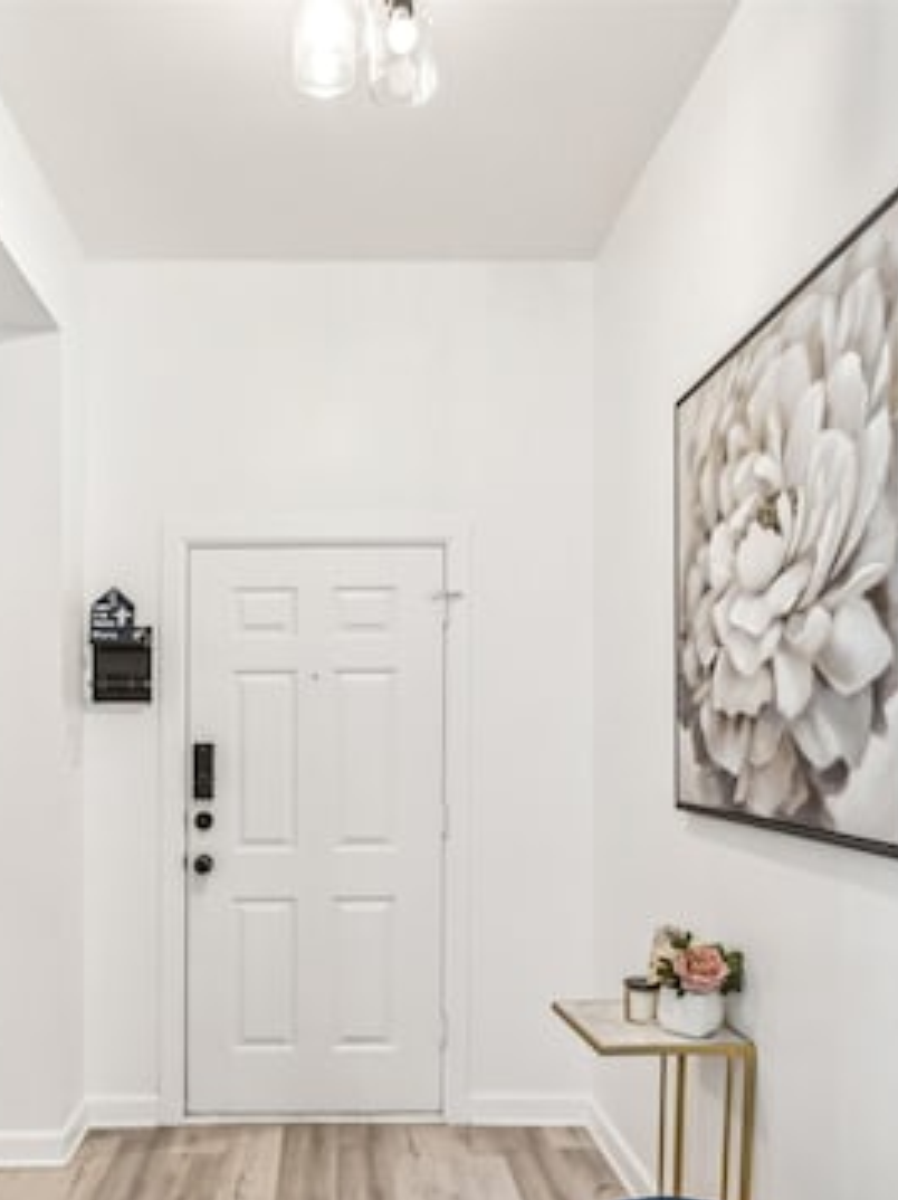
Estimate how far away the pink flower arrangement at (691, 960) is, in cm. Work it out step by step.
Opposite edges: (650, 953), (744, 973)
True size ≈ 21.2 cm
Size in the image = √((744 − 650)² + (973 − 953)²) = 96 px
Focal length ≈ 1010 px
Depth = focal length × true size ÷ size in the image = 1010 × 21.2 ÷ 96 = 223.0 cm
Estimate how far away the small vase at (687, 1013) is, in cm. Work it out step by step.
Opposite edges: (656, 1013), (726, 1013)
True size ≈ 15.4 cm
Size in the image = 726 − 656 = 70 px
Depth = focal length × true size ÷ size in the image = 1010 × 15.4 ÷ 70 = 222.2 cm
